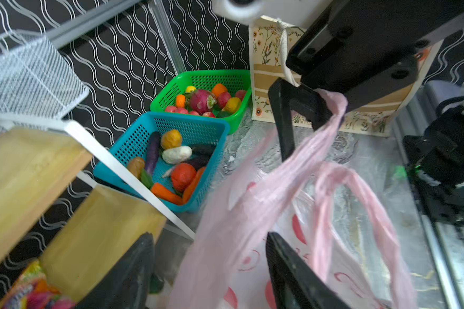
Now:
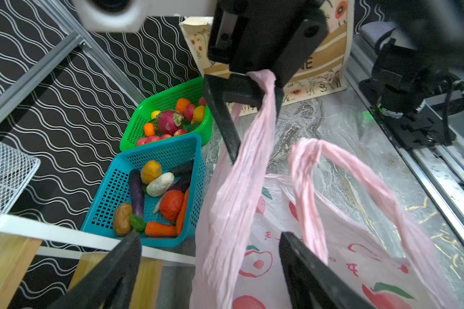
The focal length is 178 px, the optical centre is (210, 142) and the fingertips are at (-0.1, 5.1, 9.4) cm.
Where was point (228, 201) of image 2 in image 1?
[268, 188]
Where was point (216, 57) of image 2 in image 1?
[293, 65]
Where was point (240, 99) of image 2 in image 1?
[302, 110]
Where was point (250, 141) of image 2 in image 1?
[308, 148]
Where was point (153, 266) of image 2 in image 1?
[157, 219]
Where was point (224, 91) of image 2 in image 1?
[292, 98]
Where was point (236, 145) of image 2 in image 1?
[288, 147]
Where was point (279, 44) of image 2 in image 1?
[360, 75]
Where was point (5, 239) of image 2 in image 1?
[64, 142]
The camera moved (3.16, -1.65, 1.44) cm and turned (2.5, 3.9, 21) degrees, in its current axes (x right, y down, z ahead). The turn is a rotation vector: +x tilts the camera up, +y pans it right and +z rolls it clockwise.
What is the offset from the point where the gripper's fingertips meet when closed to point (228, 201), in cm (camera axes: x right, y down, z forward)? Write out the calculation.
Same point in image 1: (268, 188)
Lens distortion: small
Without the rotation = (268, 188) rotated by (-2.5, -3.9, -21) degrees = (269, 174)
Disparity in x = 269 - 228 = 41 px
Pixels from centre = 269 - 210 = 59 px
Depth = (focal length × move right - pixels from centre × move ahead) / disparity = (178 × 3.16 - 59 × 1.44) / 41 = (562.48 - 84.96) / 41 = 477.52 / 41 = 11.6 cm
Right of the camera ≈ 1.2 cm
Down from the camera ≈ 3.6 cm
Offset = (right, down, depth) - fingertips = (1.2, 3.6, 11.6) - (-0.1, 5.1, 9.4) = (1.3, -1.5, 2.2) cm
Is that point where the fingertips would close? no
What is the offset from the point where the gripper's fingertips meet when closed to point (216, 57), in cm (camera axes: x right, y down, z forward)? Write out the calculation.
Same point in image 1: (293, 65)
Lens distortion: small, but non-square pixels can throw off triangulation
Depth by eye ≈ 14.2 cm
Right of the camera ≈ 0.4 cm
Down from the camera ≈ -6.3 cm
Offset = (right, down, depth) - fingertips = (0.4, -6.3, 14.2) - (-0.1, 5.1, 9.4) = (0.5, -11.4, 4.8) cm
Is that point where the fingertips would close? no
